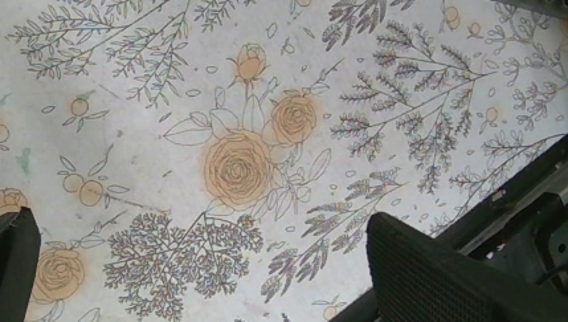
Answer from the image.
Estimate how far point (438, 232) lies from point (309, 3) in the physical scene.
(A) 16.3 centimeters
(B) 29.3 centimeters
(A)
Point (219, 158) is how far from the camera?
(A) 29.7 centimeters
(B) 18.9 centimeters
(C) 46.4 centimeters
(A)
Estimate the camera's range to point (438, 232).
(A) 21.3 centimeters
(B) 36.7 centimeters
(B)
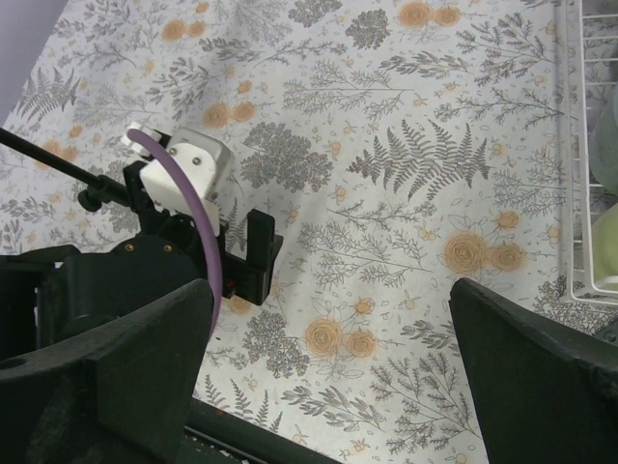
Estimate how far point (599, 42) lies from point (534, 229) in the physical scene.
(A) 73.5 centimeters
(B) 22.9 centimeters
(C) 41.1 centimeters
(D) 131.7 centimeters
(B)
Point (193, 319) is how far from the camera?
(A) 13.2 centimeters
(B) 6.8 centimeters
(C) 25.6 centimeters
(A)
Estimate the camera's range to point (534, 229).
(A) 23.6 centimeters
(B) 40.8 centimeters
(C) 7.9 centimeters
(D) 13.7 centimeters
(B)
